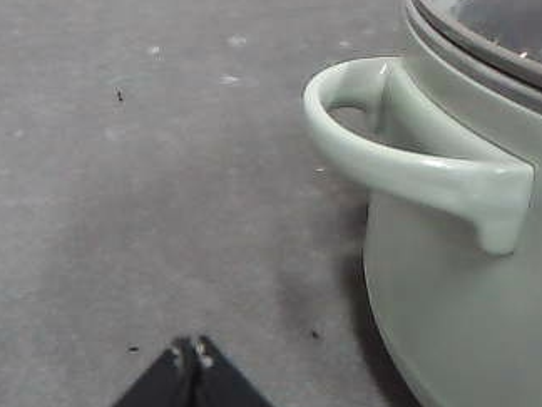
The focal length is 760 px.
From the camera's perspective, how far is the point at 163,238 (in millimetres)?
371

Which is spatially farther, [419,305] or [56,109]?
[56,109]

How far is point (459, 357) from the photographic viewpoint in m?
0.223

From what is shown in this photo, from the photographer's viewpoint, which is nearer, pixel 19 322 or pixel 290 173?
pixel 19 322

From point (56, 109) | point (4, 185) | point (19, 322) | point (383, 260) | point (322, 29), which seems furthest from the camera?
point (322, 29)

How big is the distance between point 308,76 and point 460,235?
347 mm

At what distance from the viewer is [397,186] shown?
0.612 feet

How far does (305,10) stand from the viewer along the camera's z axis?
651mm

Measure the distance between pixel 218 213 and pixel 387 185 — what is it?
209 mm

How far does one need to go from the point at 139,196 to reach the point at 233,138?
81mm

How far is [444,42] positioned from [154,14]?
488 millimetres

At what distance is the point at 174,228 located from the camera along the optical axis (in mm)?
378

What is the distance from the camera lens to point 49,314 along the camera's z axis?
322mm

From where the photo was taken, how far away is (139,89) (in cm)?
52.4

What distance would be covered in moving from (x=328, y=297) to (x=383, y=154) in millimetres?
156

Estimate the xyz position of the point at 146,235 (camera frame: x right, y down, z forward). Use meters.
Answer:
(-0.062, 0.016, 0.374)

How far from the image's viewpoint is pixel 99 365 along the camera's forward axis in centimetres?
29.7

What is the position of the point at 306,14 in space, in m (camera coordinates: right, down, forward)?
(0.029, -0.158, 0.643)

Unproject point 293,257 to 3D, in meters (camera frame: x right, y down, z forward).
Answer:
(0.010, 0.025, 0.359)

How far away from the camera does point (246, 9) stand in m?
0.661

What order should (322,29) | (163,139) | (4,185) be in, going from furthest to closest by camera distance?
(322,29) → (163,139) → (4,185)

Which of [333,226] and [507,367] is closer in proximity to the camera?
[507,367]

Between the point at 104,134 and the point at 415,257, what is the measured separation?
0.930 feet
